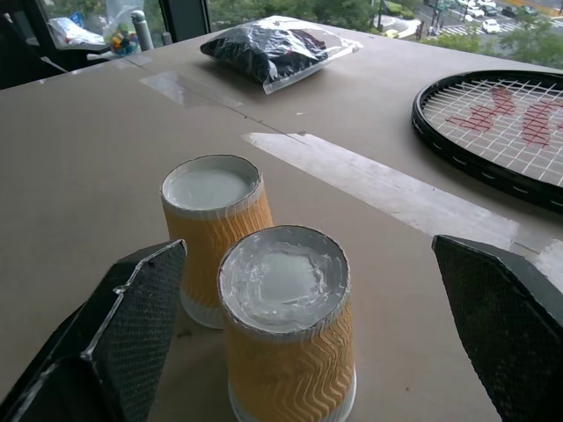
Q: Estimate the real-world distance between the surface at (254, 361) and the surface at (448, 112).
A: ~34.6cm
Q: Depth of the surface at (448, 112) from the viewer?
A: About 36.9cm from the camera.
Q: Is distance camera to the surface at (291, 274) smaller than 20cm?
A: Yes
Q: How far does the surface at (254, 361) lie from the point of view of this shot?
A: 13.1cm, roughly.
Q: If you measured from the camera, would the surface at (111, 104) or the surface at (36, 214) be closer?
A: I'd say the surface at (36, 214).
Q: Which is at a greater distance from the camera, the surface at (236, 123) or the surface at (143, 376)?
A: The surface at (236, 123) lies farther out.
